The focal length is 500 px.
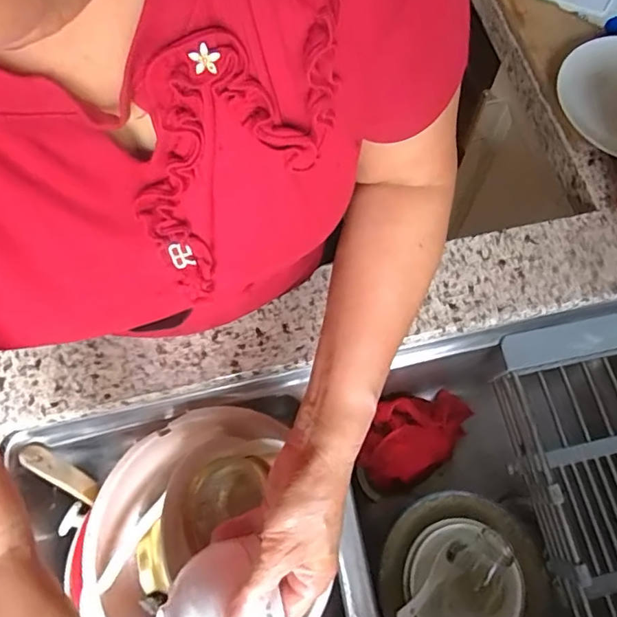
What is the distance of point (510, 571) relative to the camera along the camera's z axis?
605 millimetres

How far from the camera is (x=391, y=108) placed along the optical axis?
280 millimetres

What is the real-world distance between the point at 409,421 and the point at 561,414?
19.2 centimetres

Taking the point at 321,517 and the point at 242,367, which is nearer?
the point at 321,517

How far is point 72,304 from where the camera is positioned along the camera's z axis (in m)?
0.283

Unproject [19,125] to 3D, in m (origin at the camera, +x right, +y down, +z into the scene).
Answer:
(-0.120, -0.077, 0.210)

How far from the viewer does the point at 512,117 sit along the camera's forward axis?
768mm

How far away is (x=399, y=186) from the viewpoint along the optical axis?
34.6cm

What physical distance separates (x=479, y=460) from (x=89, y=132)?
0.679m

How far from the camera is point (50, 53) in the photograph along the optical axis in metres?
0.204

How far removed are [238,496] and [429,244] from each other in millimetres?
317

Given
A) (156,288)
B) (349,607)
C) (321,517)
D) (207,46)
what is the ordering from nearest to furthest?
(207,46), (156,288), (321,517), (349,607)

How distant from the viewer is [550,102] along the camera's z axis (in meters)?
0.612

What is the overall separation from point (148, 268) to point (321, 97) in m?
0.133

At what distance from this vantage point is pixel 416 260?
355 mm

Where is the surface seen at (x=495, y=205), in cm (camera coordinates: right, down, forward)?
(33.7, -18.6, 86.8)

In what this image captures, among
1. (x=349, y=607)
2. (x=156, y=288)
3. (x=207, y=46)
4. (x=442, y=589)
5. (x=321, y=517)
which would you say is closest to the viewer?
(x=207, y=46)

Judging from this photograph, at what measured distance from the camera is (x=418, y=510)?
2.099 ft

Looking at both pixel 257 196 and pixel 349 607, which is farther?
pixel 349 607

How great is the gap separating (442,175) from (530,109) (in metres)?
0.421

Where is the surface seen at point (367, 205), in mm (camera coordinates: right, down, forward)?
(43, -74, 351)

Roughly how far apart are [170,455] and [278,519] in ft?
0.916

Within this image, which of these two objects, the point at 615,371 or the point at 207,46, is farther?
the point at 615,371
